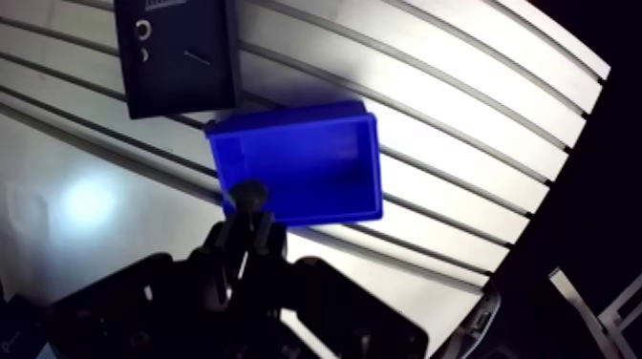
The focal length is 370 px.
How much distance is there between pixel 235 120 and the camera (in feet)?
1.17

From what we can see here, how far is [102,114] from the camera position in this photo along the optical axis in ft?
1.26

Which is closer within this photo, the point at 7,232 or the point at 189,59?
the point at 189,59

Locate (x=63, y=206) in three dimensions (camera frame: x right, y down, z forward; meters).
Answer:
(-0.364, 0.025, 0.433)

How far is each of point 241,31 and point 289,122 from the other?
0.395ft

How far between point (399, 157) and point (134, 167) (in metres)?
0.32

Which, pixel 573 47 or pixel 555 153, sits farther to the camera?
pixel 555 153

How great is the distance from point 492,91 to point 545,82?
7.4 cm

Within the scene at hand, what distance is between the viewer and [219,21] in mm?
334

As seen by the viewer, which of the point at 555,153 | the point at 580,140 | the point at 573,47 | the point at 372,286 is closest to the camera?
the point at 573,47

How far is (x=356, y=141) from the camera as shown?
1.278ft

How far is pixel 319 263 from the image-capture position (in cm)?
12.6

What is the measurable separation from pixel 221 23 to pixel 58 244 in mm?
420

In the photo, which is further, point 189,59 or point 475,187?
point 475,187

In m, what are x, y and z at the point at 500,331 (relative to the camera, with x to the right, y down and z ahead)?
(1.060, 0.826, 1.816)

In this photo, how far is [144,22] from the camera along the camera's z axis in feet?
1.09

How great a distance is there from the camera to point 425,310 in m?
0.47

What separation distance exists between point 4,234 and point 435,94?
71.0 centimetres

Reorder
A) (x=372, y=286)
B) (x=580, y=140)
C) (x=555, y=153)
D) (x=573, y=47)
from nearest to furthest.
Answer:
(x=573, y=47) < (x=555, y=153) < (x=372, y=286) < (x=580, y=140)

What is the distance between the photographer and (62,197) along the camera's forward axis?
0.43 meters

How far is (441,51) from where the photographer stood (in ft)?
1.12

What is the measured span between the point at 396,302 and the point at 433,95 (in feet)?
0.89

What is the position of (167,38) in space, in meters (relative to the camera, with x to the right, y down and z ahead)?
(-0.158, -0.159, 0.340)
